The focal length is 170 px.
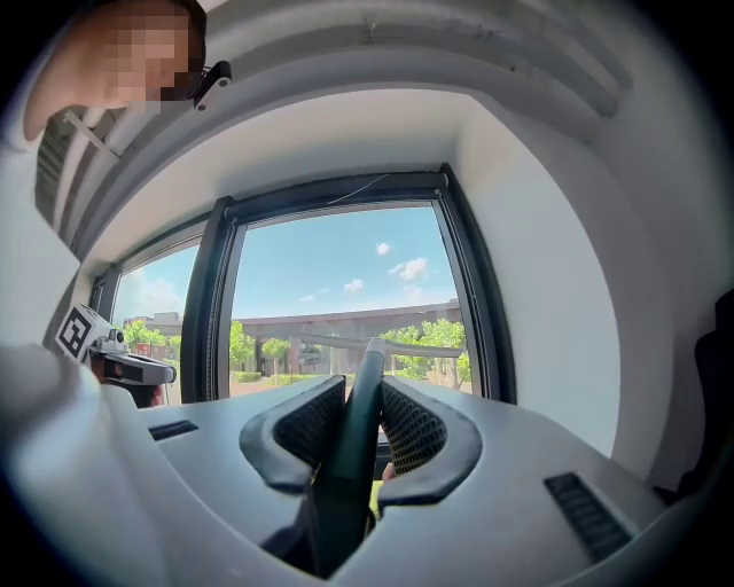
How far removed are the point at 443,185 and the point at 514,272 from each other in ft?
1.270

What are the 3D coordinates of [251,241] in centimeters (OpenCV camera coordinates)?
(-45.2, -19.8, 61.2)

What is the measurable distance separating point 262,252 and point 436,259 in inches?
25.01

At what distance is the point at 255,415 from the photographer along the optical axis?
49 millimetres

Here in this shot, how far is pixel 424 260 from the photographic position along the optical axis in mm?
565

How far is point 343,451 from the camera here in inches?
2.50

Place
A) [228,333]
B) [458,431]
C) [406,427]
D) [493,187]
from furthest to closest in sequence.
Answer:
1. [228,333]
2. [493,187]
3. [406,427]
4. [458,431]

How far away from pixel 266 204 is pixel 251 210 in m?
0.068

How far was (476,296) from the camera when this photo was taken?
41.7 centimetres

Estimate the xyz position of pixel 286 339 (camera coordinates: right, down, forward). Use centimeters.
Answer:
(-24.8, 15.6, 51.3)

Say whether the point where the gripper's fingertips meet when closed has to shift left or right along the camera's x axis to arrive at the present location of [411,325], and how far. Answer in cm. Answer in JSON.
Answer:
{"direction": "right", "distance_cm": 14.9}

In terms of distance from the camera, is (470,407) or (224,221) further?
(224,221)

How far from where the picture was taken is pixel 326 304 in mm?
540

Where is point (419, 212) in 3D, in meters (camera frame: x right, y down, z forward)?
(0.207, -0.297, 0.612)

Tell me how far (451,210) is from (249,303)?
754 mm

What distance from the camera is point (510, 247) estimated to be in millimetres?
326

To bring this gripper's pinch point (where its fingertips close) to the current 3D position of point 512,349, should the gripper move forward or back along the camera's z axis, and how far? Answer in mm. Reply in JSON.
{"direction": "forward", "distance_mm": 230}

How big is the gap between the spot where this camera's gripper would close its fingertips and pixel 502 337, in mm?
439

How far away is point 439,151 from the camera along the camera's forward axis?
498 millimetres

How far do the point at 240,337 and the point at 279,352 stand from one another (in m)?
0.160

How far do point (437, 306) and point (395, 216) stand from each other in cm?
35.9

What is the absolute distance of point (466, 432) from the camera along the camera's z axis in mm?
43

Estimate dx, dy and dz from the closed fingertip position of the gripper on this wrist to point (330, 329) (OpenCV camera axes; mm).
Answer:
(-96, 66, 412)

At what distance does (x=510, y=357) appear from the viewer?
33.4cm

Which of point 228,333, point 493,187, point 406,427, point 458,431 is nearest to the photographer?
point 458,431

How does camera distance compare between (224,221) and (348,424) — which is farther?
(224,221)
